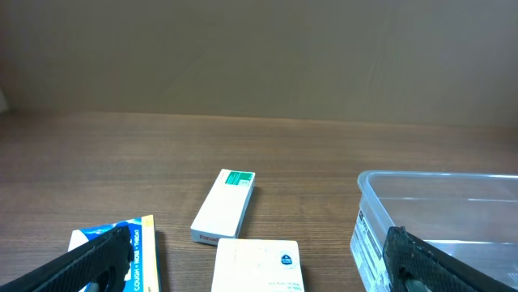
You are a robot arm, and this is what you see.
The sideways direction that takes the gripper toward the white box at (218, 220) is left.
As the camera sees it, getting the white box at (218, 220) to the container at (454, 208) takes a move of 10.6 inches right, 0.5 inches up and 0.1 inches back.
